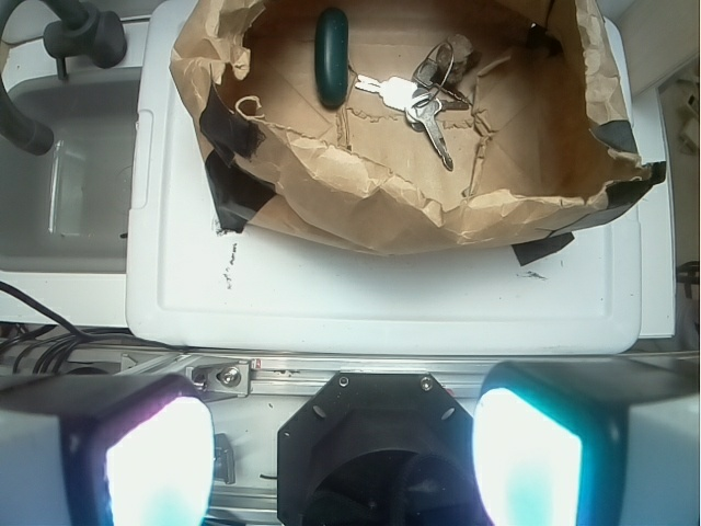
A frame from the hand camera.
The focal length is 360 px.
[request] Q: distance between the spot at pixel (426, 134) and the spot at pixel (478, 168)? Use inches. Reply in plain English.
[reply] The distance from the spot at pixel (426, 134) to the spot at pixel (478, 168) is 2.0 in.
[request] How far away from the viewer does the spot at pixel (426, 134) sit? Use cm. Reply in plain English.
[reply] Looking through the camera, the spot at pixel (426, 134) is about 30.0 cm away.
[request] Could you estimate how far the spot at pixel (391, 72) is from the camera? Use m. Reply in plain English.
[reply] From where the picture was taken, the spot at pixel (391, 72) is about 0.305 m away.
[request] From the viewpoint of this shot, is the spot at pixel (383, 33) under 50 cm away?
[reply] Yes.
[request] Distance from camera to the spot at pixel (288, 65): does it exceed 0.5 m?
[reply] No.
